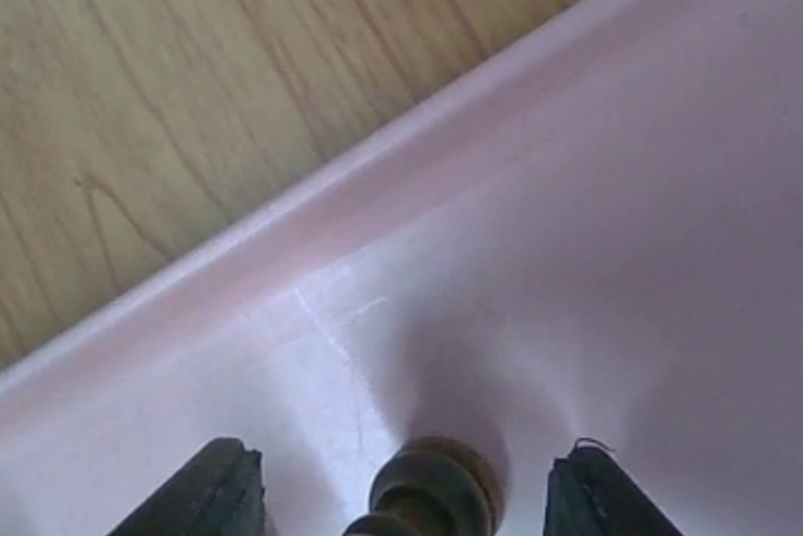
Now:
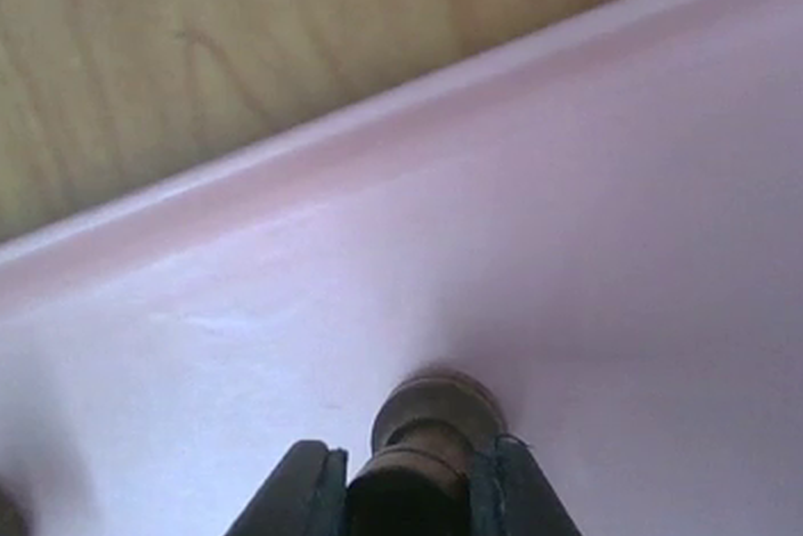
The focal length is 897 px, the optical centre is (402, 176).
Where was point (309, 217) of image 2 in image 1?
[208, 344]
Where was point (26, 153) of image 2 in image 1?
out of view
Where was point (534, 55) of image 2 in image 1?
[354, 170]
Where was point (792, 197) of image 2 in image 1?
[660, 268]
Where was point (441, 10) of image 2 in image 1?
[294, 122]
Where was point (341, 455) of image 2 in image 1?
on the gripper
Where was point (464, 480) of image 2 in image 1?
on the gripper
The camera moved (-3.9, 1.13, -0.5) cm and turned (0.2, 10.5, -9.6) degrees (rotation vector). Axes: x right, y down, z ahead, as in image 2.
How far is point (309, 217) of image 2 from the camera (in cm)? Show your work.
Same point in image 1: (208, 344)
Lens distortion: small
With the camera's turn undone = (208, 344) rotated by (-0.2, -10.5, 9.6) degrees = (-1, 307)
Parallax in x = -1 - 309 = -310 px
Pixels from centre = -1 - 402 = -403 px
Depth = (focal length * move right - pixels from centre * move ahead) / parallax = (897 * (-3.9) - (-403) * (-0.5)) / (-310) = (-3498.3 - 201.5) / (-310) = -3699.8 / (-310) = 11.9 cm
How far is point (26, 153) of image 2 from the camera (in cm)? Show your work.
Same point in image 1: out of view, so can't triangulate
Depth by eye ~ 13.2 cm
